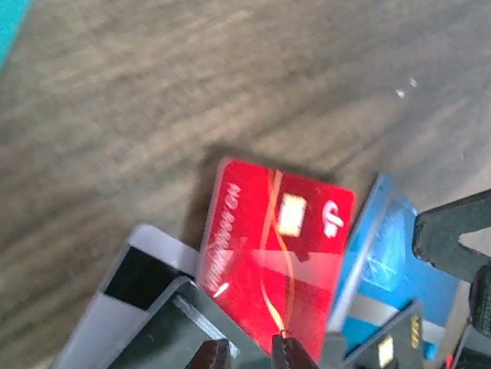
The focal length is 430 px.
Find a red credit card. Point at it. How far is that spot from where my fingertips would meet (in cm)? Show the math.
Where the fingertips would meet: at (251, 363), depth ≈ 9.5 cm
Red credit card: at (277, 230), depth ≈ 12.0 cm
Forward = object depth − fingertip depth = 12.0 − 9.5 = 2.5 cm
Right of the fingertips ≈ 0.7 cm
Down from the fingertips ≈ -2.8 cm
Straight-line distance = √(forward² + right² + down²) = √(2.5² + 0.7² + (-2.8)²) = 3.8 cm
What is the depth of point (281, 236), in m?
0.121
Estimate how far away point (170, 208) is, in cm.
10.5
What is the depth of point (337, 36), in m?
0.128
